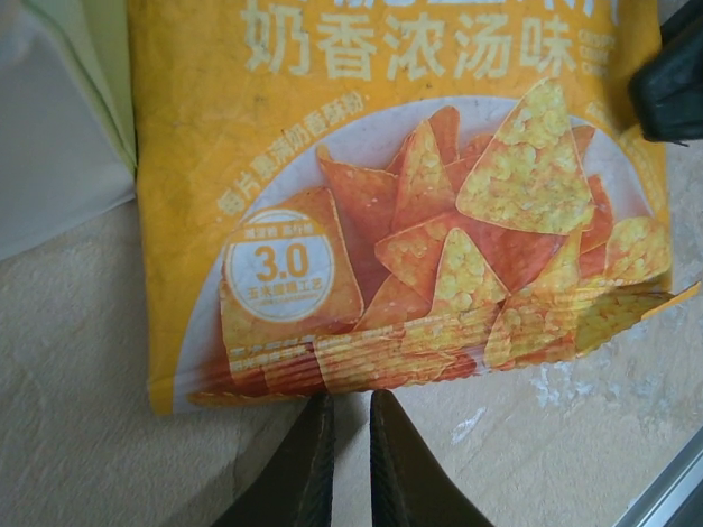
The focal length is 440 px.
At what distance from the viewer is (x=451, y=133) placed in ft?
0.297

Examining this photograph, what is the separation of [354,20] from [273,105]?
0.023 m

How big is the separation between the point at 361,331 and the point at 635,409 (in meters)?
0.102

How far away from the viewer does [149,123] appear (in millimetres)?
74

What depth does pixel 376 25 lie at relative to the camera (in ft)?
0.272

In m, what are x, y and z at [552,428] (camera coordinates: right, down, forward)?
(0.056, 0.046, 0.122)

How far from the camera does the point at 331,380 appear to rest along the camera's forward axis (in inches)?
3.48

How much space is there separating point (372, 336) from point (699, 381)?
12.7 centimetres

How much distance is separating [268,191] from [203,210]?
0.039 feet

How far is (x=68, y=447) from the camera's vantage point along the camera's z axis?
0.081 metres

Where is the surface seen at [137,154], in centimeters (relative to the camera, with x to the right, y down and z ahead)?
(-3.8, -1.9, 7.6)

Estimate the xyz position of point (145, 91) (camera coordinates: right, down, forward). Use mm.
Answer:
(-35, -29, 73)

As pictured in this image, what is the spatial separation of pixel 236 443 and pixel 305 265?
0.042m

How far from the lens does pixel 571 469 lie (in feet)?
0.411

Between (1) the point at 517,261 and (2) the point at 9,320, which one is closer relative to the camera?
(2) the point at 9,320

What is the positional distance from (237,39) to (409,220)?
0.046 m

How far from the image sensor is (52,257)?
0.259ft

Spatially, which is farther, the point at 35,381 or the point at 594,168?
the point at 594,168

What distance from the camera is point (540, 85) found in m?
0.094

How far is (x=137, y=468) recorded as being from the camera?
85mm

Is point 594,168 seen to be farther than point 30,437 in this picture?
Yes
